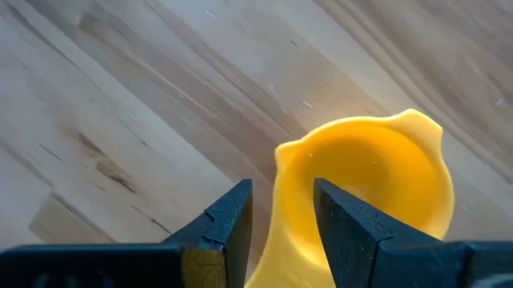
Query: How far ahead of the fingertips is the yellow cup located at (373,180), measured along the gripper's pointing direction?
Result: 2.9 cm
Query: Is the yellow cup located at (373,180) to the gripper's left or to its right?
Result: right
